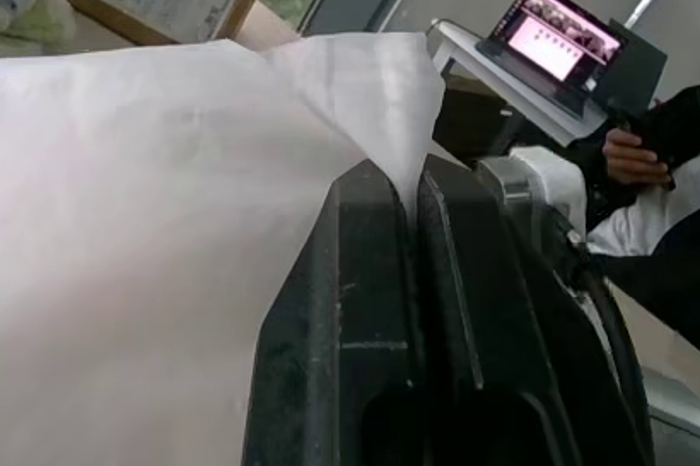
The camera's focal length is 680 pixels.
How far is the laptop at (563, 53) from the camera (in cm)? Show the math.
Actual size ≈ 18.4 cm
Edge pixels: (506, 15), (601, 78)
Size in the image = sqrt((601 - 506)^2 + (78 - 15)^2) = 114 px
Depth = focal length * actual size / size in the image = 680 * 18.4 / 114 = 109.8 cm
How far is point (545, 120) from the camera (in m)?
1.008
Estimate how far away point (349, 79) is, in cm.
10.6
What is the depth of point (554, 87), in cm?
108.0
